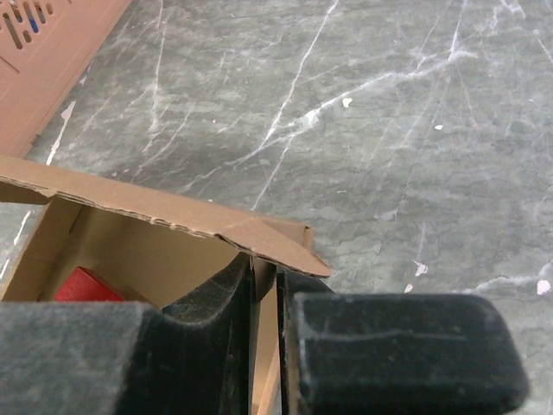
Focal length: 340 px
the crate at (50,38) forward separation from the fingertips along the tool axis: 8.7 in
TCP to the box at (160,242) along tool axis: 2.6 in
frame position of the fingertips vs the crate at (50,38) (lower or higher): lower
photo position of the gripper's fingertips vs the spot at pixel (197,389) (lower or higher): higher
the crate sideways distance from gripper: left 8.0 in
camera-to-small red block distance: 10.2 in
